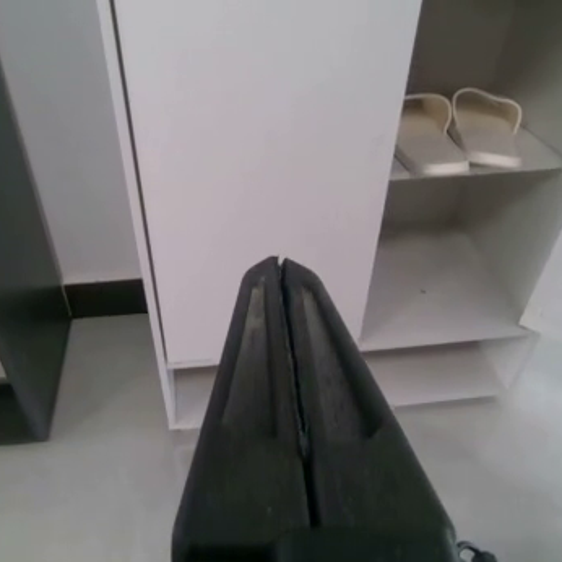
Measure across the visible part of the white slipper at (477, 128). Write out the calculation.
Actual span ≈ 8.2 cm
Opposite edges: (452, 128), (518, 128)
Span in the image = 518 - 452 = 66 px
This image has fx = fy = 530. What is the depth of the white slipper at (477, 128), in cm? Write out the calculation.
Distance from the camera = focal length · actual span / span in the image = 530 · 8.2 / 66 = 65.8 cm
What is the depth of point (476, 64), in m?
0.720
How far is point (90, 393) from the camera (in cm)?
79.7
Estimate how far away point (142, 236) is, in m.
0.531
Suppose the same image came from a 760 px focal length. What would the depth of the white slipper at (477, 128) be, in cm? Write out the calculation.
Distance from the camera = focal length · actual span / span in the image = 760 · 8.2 / 66 = 94.4 cm
